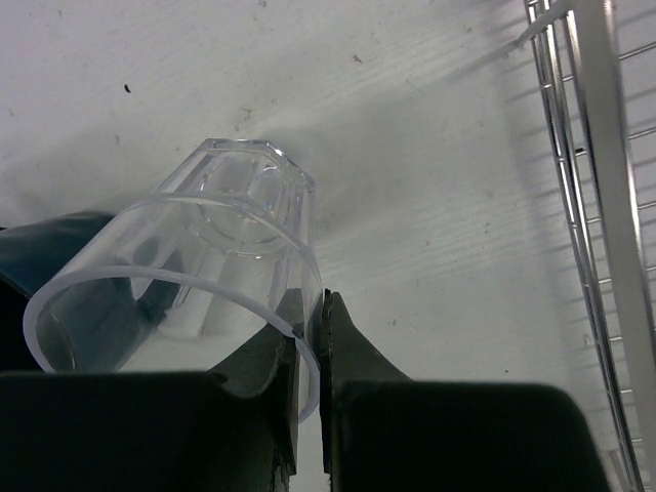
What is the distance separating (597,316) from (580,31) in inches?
6.91

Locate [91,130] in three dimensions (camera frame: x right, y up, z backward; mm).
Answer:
(-132, 65, -216)

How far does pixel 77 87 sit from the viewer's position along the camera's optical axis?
20.9cm

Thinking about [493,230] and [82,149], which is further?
[82,149]

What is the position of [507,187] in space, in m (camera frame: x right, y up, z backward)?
(0.084, 0.030, -0.192)

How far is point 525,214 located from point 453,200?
0.116 ft

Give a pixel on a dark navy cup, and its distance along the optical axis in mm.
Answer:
[41,257], 167 mm

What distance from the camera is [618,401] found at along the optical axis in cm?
21.9

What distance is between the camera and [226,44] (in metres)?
0.19

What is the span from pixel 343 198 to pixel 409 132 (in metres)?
0.05

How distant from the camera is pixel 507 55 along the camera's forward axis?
174mm

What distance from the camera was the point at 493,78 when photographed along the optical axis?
178mm

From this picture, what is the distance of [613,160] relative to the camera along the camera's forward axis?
0.271 ft

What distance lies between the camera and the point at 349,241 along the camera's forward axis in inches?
8.43

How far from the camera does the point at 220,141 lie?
0.21 meters

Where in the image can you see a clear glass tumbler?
(205, 257)

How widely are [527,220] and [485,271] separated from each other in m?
0.03

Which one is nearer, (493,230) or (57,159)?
(493,230)

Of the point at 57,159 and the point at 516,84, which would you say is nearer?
the point at 516,84
